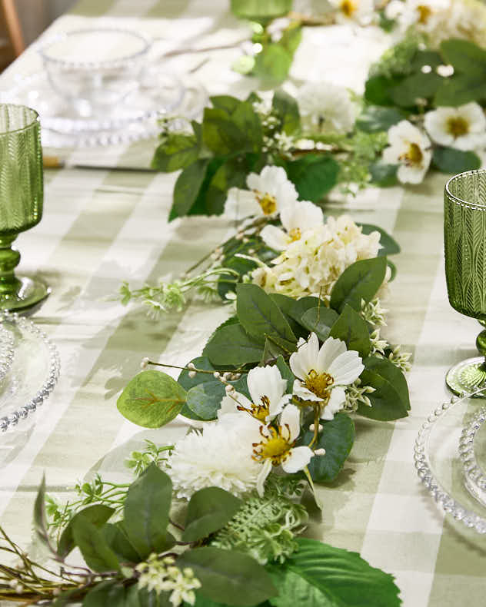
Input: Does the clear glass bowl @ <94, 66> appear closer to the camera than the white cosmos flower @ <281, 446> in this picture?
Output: no
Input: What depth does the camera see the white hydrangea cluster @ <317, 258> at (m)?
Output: 1.186 metres
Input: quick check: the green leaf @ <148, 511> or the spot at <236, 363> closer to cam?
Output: the green leaf @ <148, 511>
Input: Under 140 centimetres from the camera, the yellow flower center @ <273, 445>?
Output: yes
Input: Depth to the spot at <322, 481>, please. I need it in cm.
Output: 106.2 centimetres
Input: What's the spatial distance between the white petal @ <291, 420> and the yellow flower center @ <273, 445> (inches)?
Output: 0.9 inches
